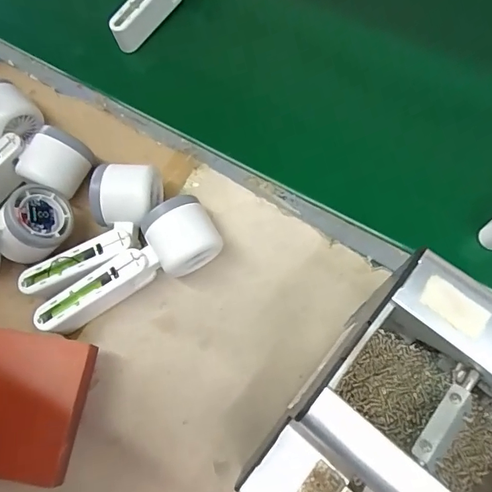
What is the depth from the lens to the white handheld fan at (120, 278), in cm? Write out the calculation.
Edge pixels: (33, 321), (211, 218)
True span across the line of sight: about 18.0 cm
Apparent span = sqrt((211 - 33)^2 + (321 - 218)^2) = 206 px
Focal length: about 440 px
Depth = focal length * true span / apparent span = 440 * 18.0 / 206 = 38.4 cm
